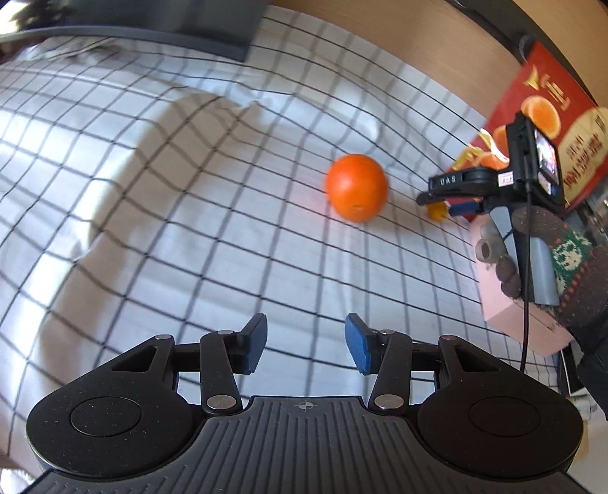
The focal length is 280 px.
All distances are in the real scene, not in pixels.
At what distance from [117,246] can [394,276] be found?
0.867 feet

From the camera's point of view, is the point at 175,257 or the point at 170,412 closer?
the point at 170,412

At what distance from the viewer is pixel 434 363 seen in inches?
3.38

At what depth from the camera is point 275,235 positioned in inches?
10.27

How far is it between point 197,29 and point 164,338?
1.147 feet

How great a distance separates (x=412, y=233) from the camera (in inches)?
13.93

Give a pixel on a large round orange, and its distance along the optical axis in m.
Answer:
(357,187), 0.266 m

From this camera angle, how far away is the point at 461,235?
41.4 centimetres

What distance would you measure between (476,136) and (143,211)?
1.607ft

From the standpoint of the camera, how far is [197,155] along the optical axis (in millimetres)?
277

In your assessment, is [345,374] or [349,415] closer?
[349,415]

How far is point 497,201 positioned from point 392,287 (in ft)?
0.478

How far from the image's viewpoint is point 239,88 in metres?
0.354

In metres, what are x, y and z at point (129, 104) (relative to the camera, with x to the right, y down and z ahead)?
(-0.186, -0.155, 0.231)

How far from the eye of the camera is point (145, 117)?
9.03 inches

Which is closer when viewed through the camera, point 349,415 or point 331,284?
point 349,415

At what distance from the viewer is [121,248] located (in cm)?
18.8

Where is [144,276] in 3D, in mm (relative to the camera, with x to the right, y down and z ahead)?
(-119, 19, 187)
